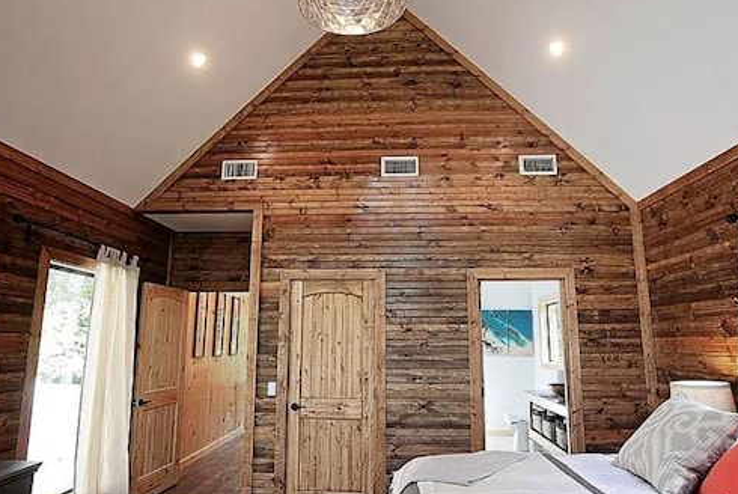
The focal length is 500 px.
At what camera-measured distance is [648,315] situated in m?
4.59

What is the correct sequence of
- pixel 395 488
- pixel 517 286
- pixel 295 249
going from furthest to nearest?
pixel 517 286
pixel 295 249
pixel 395 488

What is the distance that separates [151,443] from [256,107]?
353 cm

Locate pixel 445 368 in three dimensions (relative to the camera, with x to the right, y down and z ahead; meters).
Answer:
(0.70, 1.12, 4.56)

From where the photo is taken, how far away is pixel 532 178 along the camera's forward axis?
4882mm

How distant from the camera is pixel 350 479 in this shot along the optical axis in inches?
175

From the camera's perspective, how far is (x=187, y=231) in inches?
227

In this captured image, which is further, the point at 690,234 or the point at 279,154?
the point at 279,154

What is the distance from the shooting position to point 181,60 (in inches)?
158

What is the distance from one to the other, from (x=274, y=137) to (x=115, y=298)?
2132mm

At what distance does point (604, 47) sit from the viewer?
12.2ft

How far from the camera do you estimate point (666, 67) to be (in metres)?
3.44

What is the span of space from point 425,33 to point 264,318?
3.27 m

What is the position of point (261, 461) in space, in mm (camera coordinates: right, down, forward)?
(-979, 1954, 4490)

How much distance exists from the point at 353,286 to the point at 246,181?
4.94ft

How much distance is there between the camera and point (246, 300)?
8994mm

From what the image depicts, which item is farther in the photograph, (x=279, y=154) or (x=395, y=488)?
(x=279, y=154)

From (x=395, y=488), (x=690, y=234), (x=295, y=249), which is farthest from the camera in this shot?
(x=295, y=249)

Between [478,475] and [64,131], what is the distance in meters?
3.64

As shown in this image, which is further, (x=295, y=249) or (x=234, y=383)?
(x=234, y=383)

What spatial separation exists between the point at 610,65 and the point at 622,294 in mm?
2104

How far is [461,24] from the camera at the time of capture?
183 inches

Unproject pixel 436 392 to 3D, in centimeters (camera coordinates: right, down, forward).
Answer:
(61, 133, 453)
